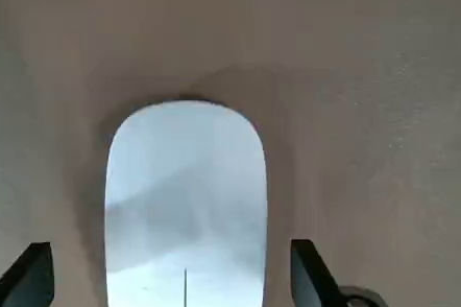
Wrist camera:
Question: Give me the fingertip distance to the white mouse at (187, 216). I need it in centimetres. Reply in plain English.
Answer: 2.2 cm in a straight line.

